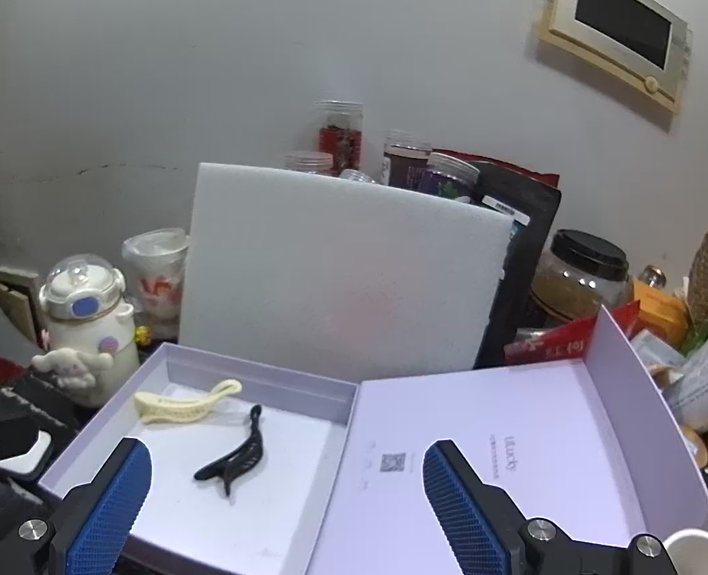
how far the spot at pixel (x=96, y=280) from the spot at pixel (x=620, y=256)
I need it in inches. Format: JSON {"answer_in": 23.7}
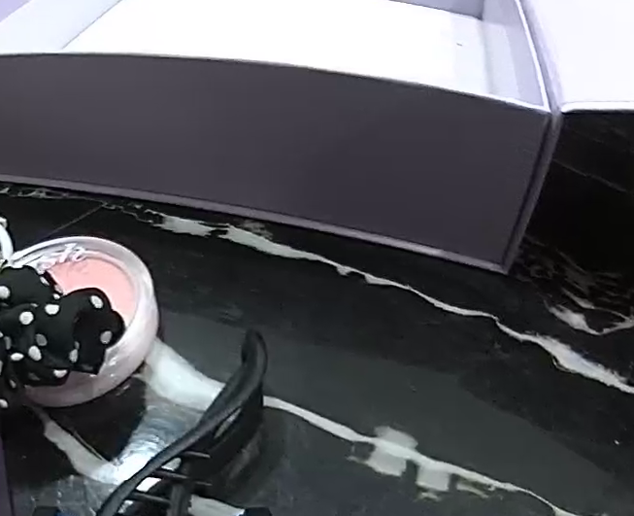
how far the spot at pixel (x=198, y=56) from the spot at pixel (x=599, y=65)
I need it in inches. Format: JSON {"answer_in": 4.5}
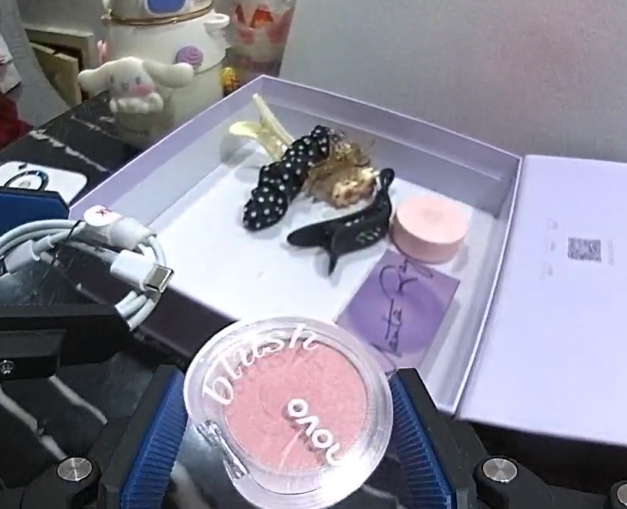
how far the spot at pixel (x=53, y=262) from the spot at pixel (x=534, y=131)
I need it in inches. Format: JSON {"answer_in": 13.9}
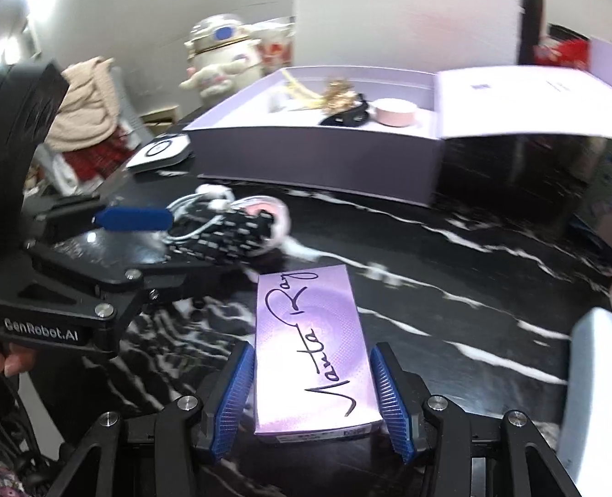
how far the spot at pixel (x=79, y=187) from the spot at pixel (x=143, y=427)
I need it in inches. Format: JSON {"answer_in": 36.8}
